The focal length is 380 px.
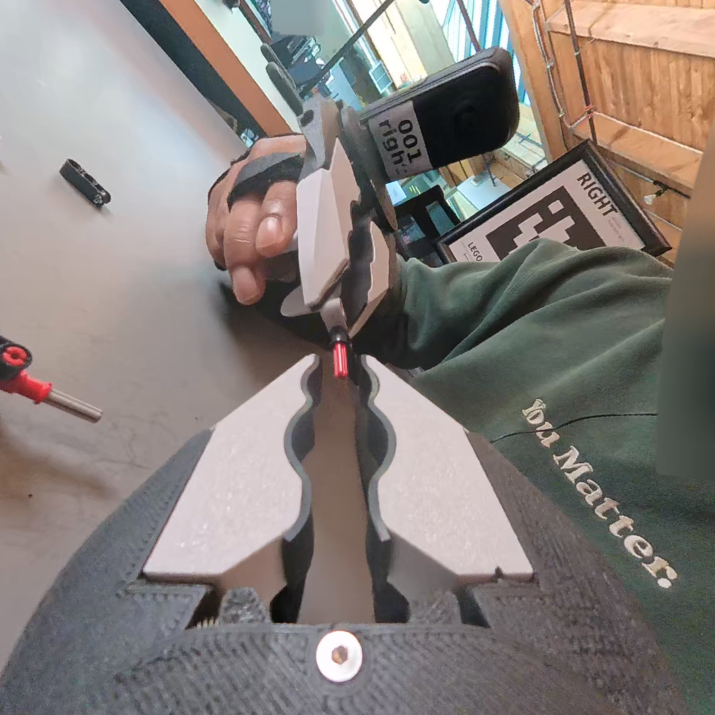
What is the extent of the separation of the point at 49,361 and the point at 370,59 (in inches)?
247.37

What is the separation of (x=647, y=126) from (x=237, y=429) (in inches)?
226.06

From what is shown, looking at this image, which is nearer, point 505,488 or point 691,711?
point 505,488

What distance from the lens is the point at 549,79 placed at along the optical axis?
4.832 metres

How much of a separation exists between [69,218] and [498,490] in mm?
220

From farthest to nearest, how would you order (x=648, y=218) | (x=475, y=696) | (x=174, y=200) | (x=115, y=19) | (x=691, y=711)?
1. (x=648, y=218)
2. (x=115, y=19)
3. (x=174, y=200)
4. (x=691, y=711)
5. (x=475, y=696)

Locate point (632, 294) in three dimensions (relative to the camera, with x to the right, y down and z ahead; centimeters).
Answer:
(21.6, -4.7, 31.9)

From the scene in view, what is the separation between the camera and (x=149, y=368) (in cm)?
17.0

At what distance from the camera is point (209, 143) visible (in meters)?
0.445

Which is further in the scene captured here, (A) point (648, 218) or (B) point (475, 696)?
(A) point (648, 218)

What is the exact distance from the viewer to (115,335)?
0.165 m

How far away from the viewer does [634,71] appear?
4.077 metres

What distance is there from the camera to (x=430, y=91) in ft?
0.739

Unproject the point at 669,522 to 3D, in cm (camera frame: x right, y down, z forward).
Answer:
(16.6, 9.0, 20.3)

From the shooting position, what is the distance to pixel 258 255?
177 mm

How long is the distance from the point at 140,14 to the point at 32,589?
0.648 meters

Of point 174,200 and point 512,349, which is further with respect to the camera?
point 512,349

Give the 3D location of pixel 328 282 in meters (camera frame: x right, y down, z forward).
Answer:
(-0.011, -0.027, 0.149)

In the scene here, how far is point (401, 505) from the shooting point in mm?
74

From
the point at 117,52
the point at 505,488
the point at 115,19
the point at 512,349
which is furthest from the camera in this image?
the point at 115,19

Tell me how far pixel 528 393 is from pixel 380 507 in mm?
254

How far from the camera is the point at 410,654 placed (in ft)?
0.154

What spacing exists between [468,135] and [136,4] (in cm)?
50.7
